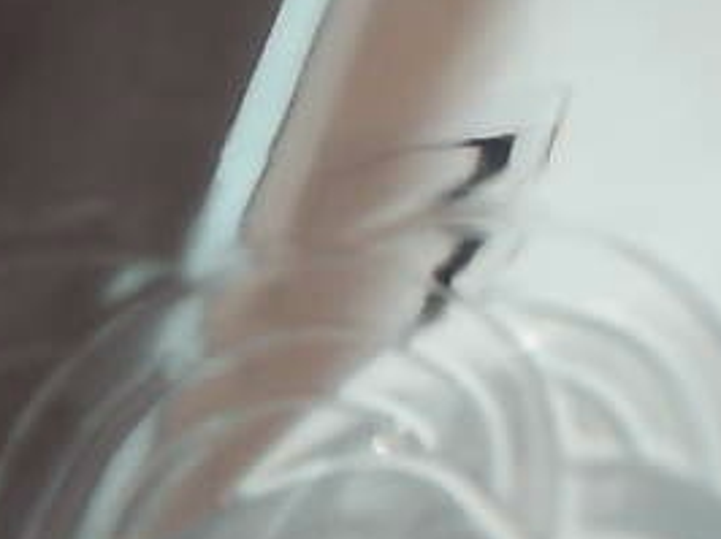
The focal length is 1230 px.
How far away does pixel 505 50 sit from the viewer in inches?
13.82

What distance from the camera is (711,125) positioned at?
0.267 m

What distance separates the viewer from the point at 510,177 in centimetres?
31.6

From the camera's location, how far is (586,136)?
30.1cm

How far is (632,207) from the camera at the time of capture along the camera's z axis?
273mm

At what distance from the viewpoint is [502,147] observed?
0.326m

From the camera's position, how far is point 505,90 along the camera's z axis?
1.116 ft

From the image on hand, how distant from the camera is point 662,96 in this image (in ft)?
0.934

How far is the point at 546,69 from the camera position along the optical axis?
33.0cm
